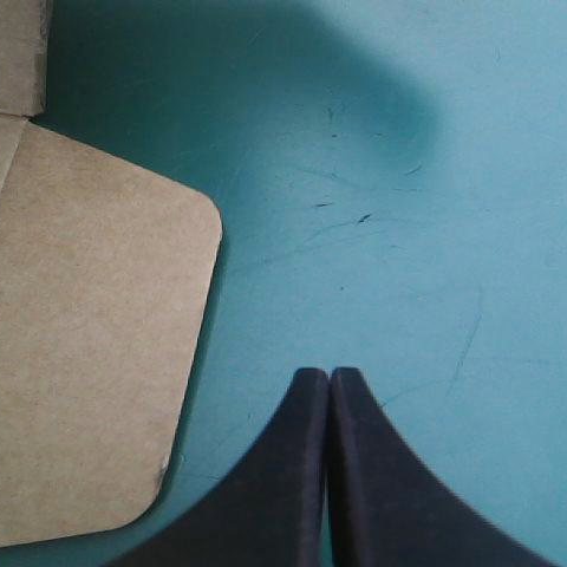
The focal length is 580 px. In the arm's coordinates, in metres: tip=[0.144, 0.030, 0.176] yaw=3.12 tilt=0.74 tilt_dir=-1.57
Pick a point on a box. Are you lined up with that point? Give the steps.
Box: at (63, 354)
Where the gripper would land if it went straight down: (327, 441)
Offset right in the picture ≈ -0.096 m
Offset up in the picture ≈ 0.028 m
Picture right, in the arm's axes = (cos(yaw), sin(yaw)) = (cos(3.12), sin(3.12)) = (-1.000, 0.022)
Picture up, in the arm's axes = (-sin(yaw), cos(yaw)) = (-0.022, -1.000)
Move = offset right · picture right + offset up · picture up = -0.096 · (-1.000, 0.022) + 0.028 · (-0.022, -1.000) = (0.095, -0.030) m
Target = tip + move = (0.144, 0.030) + (0.095, -0.030) = (0.239, 0.000) m
Length of the move = √(0.095² + (-0.030)²) = 0.100 m
Lined up (within 0.02 m)? 0.100 ≥ 0.02, so no
